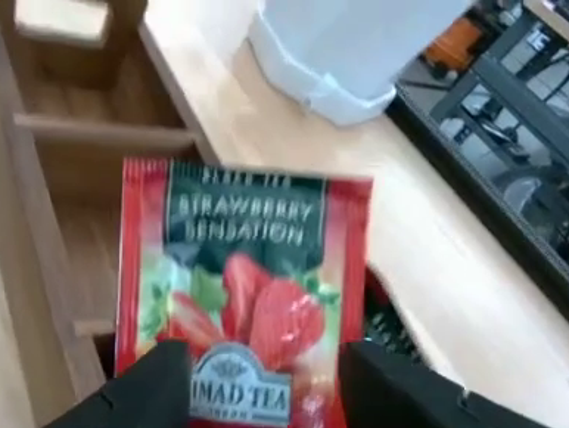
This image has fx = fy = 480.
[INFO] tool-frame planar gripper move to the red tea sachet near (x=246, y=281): Left by 0.4 cm, then up by 1.6 cm.
